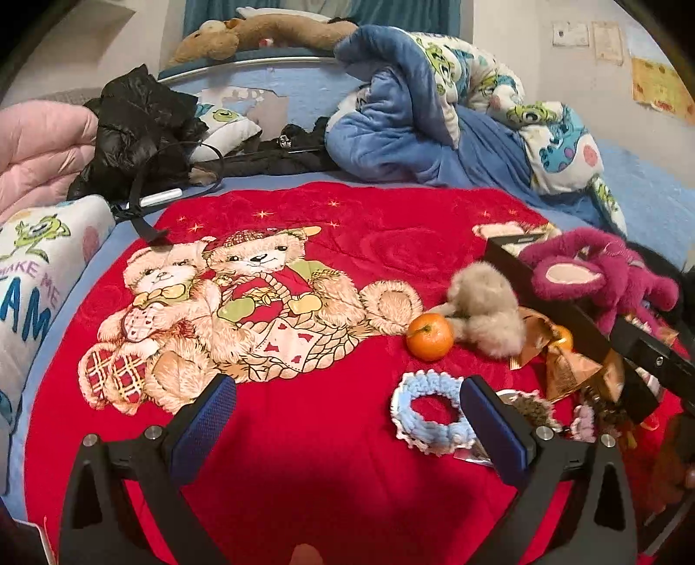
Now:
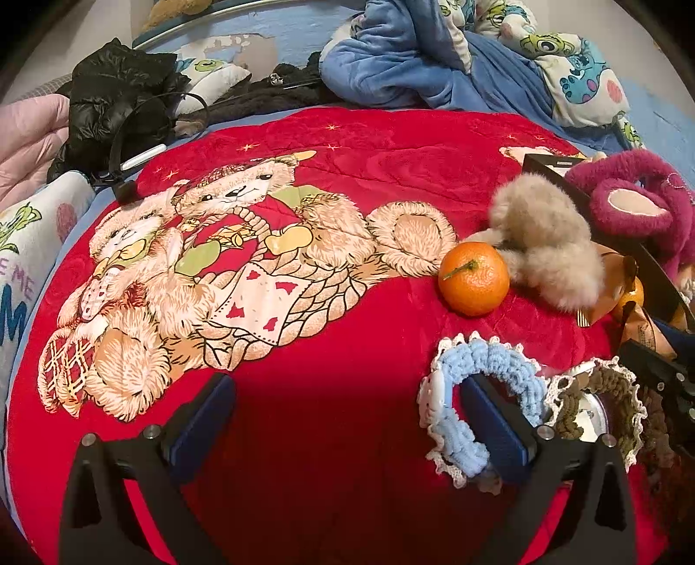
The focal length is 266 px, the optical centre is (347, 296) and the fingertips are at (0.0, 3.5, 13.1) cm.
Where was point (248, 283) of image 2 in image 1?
[278, 331]
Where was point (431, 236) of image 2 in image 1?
[404, 308]
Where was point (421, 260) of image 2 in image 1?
[395, 324]
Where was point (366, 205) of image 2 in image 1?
[359, 282]
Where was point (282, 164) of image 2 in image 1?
[294, 238]
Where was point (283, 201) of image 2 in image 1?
[298, 272]
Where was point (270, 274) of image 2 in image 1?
[293, 327]
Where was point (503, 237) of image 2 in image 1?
[455, 309]
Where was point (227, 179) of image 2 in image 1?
[249, 244]
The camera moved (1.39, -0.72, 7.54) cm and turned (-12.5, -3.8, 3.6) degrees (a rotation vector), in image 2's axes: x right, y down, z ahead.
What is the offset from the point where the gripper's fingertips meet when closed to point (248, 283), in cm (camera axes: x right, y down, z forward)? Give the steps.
Match in image 1: (278, 331)
Lens distortion: small
Corrected for the turn = (278, 331) rotated by (12.5, 3.8, -3.6) degrees = (297, 276)
Shift in x = 297 - 248 = 49 px
Pixels from centre = 297 - 347 = -50 px
Depth = (focal length × move right - pixels from centre × move ahead) / shift = (266 × 1.39 - (-50) × 7.54) / 49 = (369.74 - (-377)) / 49 = 746.74 / 49 = 15.2 cm
Right of the camera ≈ -6.0 cm
Down from the camera ≈ -0.8 cm
From the fingertips = (right, down, depth) - fingertips = (-6.0, -0.8, 15.2) - (0.0, 3.5, 13.1) = (-6.0, -4.3, 2.1) cm
If I closed now, would that point be between the fingertips? no
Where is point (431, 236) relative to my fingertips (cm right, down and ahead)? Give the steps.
Match in image 1: (404, 308)
Lens distortion: small
Corrected for the turn = (404, 308) rotated by (12.5, 3.8, -3.6) degrees = (423, 245)
Shift in y = 245 - 236 = 9 px, too small to triangulate
Estimated depth ≈ 17.0 cm
Right of the camera ≈ 5.6 cm
Down from the camera ≈ -4.1 cm
From the fingertips = (right, down, depth) - fingertips = (5.6, -4.1, 17.0) - (0.0, 3.5, 13.1) = (5.6, -7.6, 3.9) cm
If I closed now, would that point be between the fingertips? no
